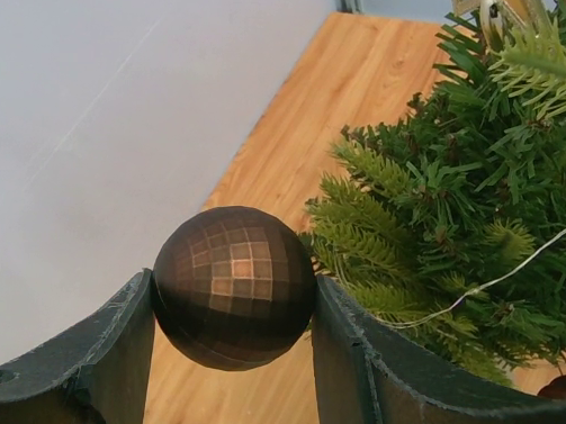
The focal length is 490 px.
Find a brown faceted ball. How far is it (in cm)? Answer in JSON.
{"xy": [235, 280], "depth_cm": 12.6}
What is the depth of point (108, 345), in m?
0.09
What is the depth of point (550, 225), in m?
0.16
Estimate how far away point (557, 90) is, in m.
0.11
